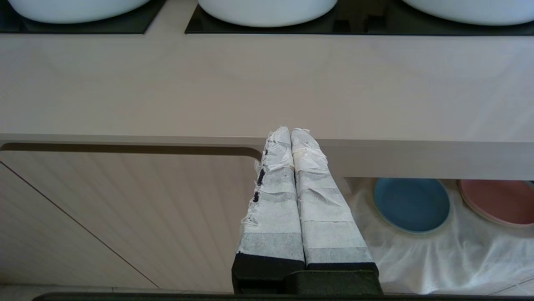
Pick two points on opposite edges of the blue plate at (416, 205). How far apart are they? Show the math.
Real size ≈ 18.1 cm
Edges: (376, 205), (450, 206)
Size in pixels = √((450 - 376)² + (206 - 205)²) = 74 px
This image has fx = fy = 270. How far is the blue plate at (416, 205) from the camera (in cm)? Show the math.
Distance from the camera = focal length × real size / size in pixels = 270 × 18.1 / 74 = 66.0 cm
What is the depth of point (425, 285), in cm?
70.5
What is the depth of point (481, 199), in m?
0.711
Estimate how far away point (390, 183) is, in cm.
75.0
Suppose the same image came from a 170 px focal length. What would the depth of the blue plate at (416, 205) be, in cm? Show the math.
Distance from the camera = focal length × real size / size in pixels = 170 × 18.1 / 74 = 41.6 cm
